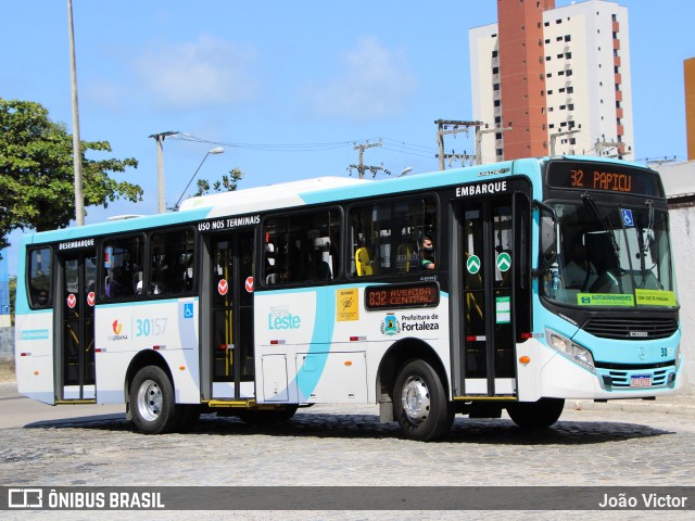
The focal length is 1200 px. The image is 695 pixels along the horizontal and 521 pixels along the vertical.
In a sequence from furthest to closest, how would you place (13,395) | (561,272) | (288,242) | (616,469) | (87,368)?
(13,395) > (87,368) > (288,242) > (561,272) > (616,469)

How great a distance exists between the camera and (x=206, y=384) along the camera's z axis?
57.3ft

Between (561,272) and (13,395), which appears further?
(13,395)

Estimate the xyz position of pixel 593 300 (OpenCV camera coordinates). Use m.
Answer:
(2.75, 0.44, 13.43)

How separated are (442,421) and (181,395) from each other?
4962 mm

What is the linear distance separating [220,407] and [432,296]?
458 centimetres

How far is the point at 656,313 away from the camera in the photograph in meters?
13.9

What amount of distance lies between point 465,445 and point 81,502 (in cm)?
523

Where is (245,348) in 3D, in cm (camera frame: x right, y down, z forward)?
(-143, 125, 1698)

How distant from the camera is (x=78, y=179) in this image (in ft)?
113

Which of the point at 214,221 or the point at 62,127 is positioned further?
the point at 62,127

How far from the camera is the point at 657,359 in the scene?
13.8 metres

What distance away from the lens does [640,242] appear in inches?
555

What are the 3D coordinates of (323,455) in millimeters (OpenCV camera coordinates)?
(-276, 2199, 13570)

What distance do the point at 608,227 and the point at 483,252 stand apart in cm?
145

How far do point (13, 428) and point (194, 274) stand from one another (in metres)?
4.95

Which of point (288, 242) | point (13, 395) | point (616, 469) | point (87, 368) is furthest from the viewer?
point (13, 395)

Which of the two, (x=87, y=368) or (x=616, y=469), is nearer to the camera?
(x=616, y=469)

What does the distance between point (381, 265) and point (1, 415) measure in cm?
1227

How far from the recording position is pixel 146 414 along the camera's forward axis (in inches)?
721

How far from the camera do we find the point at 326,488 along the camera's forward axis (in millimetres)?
10586

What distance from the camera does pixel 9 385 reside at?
39.3 metres

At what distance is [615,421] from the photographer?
17.5m
